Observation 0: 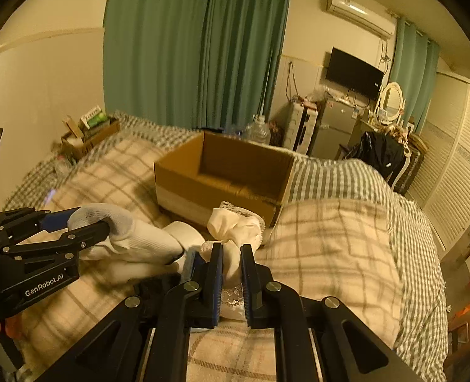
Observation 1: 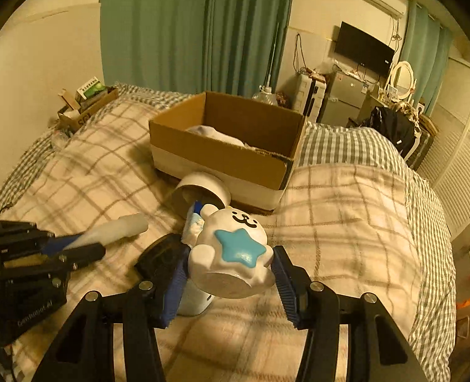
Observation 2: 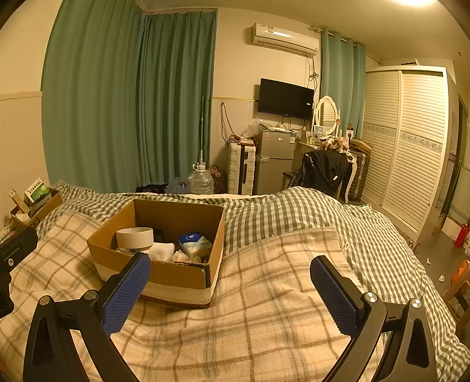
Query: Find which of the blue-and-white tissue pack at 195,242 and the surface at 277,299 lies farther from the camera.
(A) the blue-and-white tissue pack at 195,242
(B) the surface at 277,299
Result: A
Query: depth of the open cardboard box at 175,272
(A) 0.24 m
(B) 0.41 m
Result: A
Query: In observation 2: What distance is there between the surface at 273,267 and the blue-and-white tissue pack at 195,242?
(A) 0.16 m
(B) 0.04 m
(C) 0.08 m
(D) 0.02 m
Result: A
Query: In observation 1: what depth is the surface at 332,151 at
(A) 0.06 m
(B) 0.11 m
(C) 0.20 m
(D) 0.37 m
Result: D
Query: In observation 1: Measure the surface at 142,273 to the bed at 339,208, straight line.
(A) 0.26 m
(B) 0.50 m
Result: A
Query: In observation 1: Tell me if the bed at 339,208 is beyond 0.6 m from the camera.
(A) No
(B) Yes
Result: A
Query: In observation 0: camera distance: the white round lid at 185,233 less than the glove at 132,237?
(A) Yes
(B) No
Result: B
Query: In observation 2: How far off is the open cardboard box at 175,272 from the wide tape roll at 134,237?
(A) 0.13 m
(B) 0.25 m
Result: A
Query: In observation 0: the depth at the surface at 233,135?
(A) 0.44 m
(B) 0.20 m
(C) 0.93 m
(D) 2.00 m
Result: D
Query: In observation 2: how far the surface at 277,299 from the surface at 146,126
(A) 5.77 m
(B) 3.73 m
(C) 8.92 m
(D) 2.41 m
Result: D
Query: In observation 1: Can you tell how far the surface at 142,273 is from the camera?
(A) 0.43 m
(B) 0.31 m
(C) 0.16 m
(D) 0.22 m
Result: C
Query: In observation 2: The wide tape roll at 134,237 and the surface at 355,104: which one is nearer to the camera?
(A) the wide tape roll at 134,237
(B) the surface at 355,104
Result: A
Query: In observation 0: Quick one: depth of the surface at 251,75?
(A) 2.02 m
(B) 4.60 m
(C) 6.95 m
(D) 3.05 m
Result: A
